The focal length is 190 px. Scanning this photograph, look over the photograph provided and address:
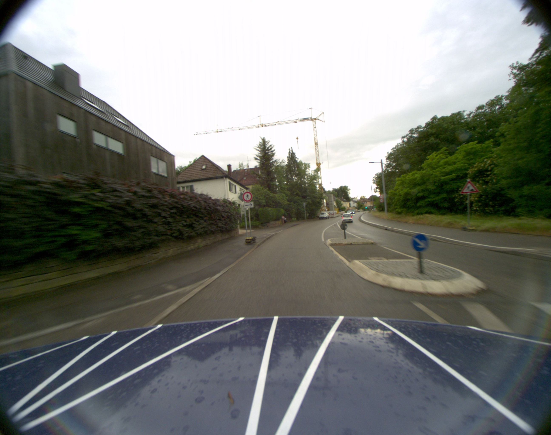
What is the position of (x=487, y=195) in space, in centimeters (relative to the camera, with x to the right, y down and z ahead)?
(1953, -219, 1787)

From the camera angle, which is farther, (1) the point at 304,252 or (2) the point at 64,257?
(1) the point at 304,252

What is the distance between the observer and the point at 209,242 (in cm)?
1095

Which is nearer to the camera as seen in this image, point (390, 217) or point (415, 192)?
point (415, 192)

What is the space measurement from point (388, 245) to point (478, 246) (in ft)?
11.6

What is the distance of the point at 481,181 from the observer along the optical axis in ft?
53.3

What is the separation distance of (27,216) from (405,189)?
84.8ft

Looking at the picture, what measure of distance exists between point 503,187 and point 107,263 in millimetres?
21227

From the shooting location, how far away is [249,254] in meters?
8.85

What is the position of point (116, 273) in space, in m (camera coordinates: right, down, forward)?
(-4.46, 1.51, 5.40)

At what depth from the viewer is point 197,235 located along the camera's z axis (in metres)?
9.62

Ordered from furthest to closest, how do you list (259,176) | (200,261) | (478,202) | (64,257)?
(259,176), (478,202), (200,261), (64,257)

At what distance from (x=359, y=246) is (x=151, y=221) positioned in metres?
9.00

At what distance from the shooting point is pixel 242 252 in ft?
30.9

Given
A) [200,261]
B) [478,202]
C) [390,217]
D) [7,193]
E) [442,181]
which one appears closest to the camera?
[7,193]

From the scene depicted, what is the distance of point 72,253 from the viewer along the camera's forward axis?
182 inches

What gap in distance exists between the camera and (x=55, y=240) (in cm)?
419

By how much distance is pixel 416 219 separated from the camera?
1742 centimetres

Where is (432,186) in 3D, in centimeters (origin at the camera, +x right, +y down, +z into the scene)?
(1525, -326, 1890)

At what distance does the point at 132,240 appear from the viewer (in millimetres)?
5754

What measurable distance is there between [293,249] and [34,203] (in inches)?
334

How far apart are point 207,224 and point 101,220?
5.39 metres

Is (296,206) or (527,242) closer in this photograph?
(527,242)
